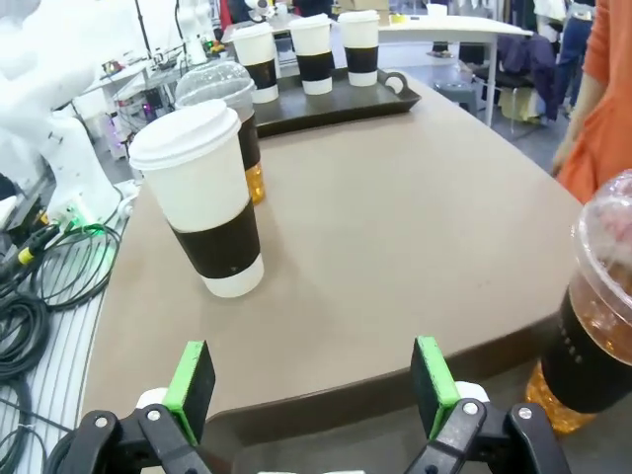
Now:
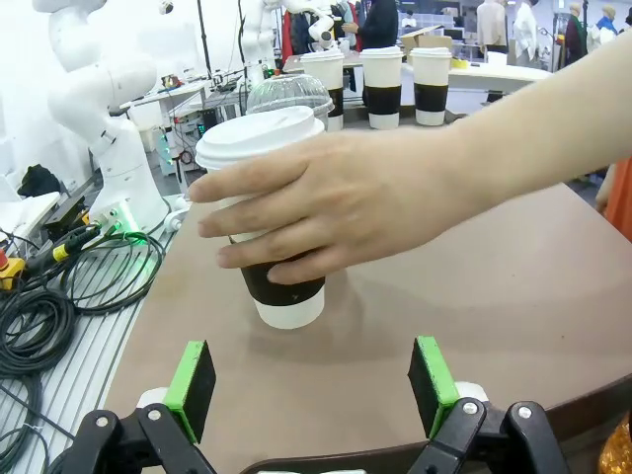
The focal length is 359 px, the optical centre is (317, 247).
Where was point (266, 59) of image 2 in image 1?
[204, 32]
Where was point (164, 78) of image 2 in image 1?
[104, 65]
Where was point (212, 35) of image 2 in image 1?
[149, 14]
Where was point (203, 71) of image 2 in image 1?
[143, 52]
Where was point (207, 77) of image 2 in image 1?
[148, 57]
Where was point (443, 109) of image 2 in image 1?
[375, 69]
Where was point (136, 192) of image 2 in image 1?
[88, 185]
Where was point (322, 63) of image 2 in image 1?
[251, 39]
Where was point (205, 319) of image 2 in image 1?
[162, 298]
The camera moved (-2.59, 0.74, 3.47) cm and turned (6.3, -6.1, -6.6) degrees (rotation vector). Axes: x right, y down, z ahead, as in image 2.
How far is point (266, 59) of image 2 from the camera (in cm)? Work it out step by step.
Match in image 1: (204, 32)
Lens distortion: too large to triangulate
Depth by eye ≈ 230.6 cm
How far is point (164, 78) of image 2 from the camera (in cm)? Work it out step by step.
Match in image 1: (104, 65)
Lens distortion: too large to triangulate
Depth by eye ≈ 195.9 cm
